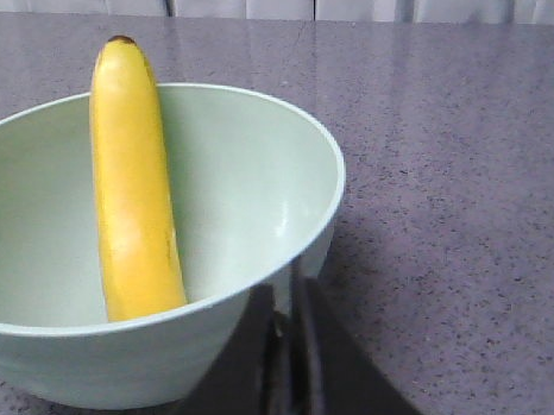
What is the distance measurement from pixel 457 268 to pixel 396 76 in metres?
0.291

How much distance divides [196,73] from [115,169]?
33.3 cm

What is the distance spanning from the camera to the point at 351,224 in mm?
395

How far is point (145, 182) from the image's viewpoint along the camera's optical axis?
309mm

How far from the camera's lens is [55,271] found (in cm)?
33.1

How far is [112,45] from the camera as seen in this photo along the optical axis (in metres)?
0.325

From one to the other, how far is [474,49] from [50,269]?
1.686 ft

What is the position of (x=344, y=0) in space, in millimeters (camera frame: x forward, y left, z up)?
(720, -84, 259)

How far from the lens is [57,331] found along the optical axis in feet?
0.636

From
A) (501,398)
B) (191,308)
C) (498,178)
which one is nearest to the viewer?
(191,308)

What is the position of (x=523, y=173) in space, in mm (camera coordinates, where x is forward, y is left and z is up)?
(439, -184, 26)

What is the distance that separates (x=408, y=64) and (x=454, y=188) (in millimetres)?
236

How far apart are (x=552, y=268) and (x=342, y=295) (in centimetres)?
12.7

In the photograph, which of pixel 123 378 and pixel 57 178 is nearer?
pixel 123 378

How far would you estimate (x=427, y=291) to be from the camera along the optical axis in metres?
0.342

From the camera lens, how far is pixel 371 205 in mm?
412

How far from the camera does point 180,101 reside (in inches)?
14.00

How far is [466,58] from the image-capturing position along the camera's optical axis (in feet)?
2.048

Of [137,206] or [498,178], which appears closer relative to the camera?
[137,206]

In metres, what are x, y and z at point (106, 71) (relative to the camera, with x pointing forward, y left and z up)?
(0.319, 0.094, 0.075)

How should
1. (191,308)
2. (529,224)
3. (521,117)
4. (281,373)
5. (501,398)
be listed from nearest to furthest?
(281,373) < (191,308) < (501,398) < (529,224) < (521,117)

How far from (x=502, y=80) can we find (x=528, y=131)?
0.346 feet

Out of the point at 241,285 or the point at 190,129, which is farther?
the point at 190,129
